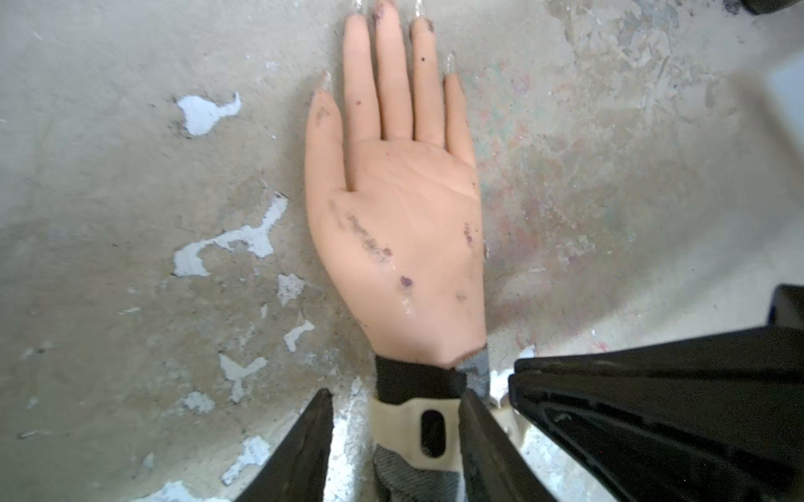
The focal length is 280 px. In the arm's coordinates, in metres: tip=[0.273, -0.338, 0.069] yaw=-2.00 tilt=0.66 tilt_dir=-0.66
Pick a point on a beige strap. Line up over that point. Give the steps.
Beige strap: at (395, 421)
Where the gripper would land: (394, 396)
Gap right in the image ≈ 0.000 m
Gap up in the image ≈ -0.008 m
Image right, in the arm's axes = (cos(yaw), sin(yaw)) = (cos(-2.00), sin(-2.00)) = (-0.416, -0.909)
Image up, in the arm's axes = (-sin(yaw), cos(yaw)) = (0.909, -0.416)
Move = gap right × image right + gap up × image up = 0.000 × (-0.416, -0.909) + (-0.008) × (0.909, -0.416) = (-0.007, 0.003) m
Target = tip + move = (0.273, -0.338) + (-0.007, 0.003) = (0.266, -0.335) m
Distance to move = √((-0.007)² + 0.003²) = 0.008 m
Lined up to begin with (within 0.02 m)? 0.008 < 0.02, so yes
